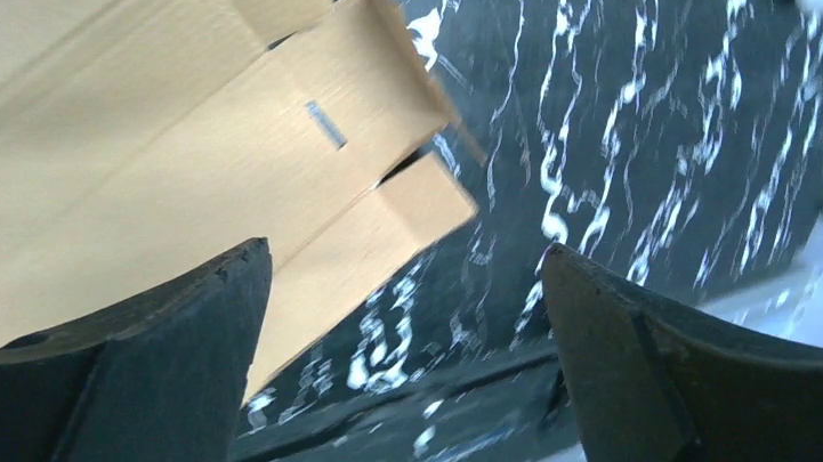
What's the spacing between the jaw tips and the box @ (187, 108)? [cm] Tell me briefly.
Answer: Approximately 13.1 centimetres.
